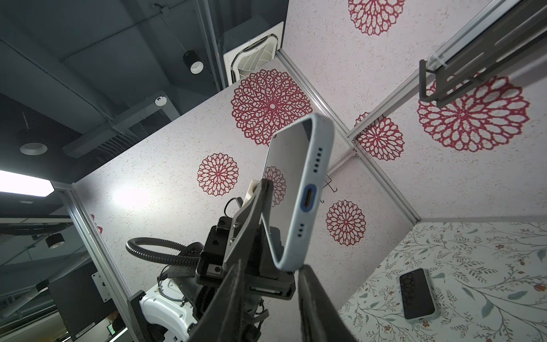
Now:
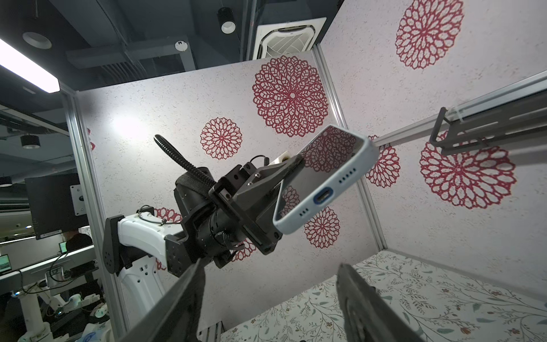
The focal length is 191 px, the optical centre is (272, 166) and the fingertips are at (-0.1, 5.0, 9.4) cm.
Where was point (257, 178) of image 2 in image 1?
[237, 228]
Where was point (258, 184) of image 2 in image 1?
[240, 236]
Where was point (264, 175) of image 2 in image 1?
[242, 220]
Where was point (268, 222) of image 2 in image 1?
[272, 268]
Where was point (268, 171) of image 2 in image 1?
[244, 214]
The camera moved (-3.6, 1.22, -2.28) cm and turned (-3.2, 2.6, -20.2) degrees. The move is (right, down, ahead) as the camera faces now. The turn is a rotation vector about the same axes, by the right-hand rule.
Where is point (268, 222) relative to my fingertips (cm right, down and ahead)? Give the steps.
In image 1: (272, 268)
Lens distortion: small
With the camera's turn undone = (272, 268) rotated by (3.2, -2.6, 20.2) degrees = (231, 248)
Shift in x = 231 − 268 = -37 px
Pixels from centre = 231 − 272 = -41 px
Depth = (focal length × move right − pixels from centre × move ahead) / shift = (191 × (-3.6) − (-41) × (-2.28)) / (-37) = (-687.6 − 93.48) / (-37) = -781.08 / (-37) = 21.1 cm
Right of the camera ≈ -0.4 cm
Down from the camera ≈ 5.8 cm
Offset = (right, down, depth) − fingertips = (-0.4, 5.8, 21.1) − (-0.1, 5.0, 9.4) = (-0.3, 0.8, 11.7) cm
Would closing now pinch that exact spot? no
